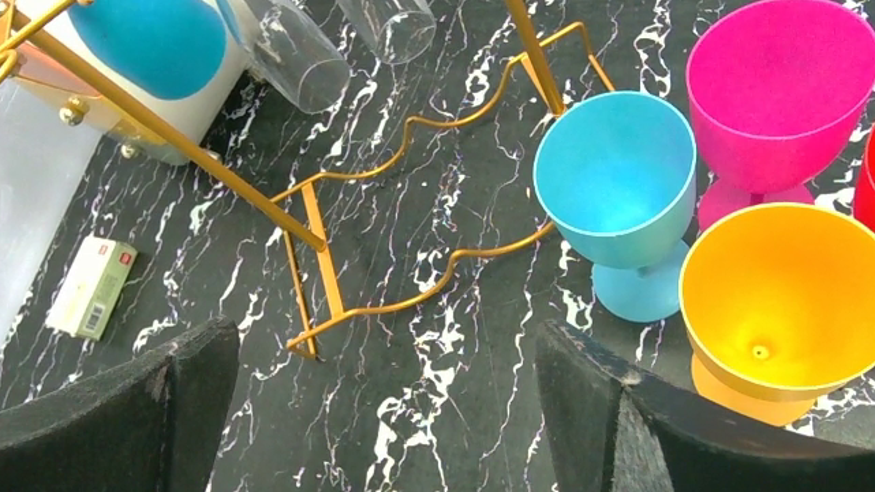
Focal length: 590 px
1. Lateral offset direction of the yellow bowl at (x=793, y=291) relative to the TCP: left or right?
right
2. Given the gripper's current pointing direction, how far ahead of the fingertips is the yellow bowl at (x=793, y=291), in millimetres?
101
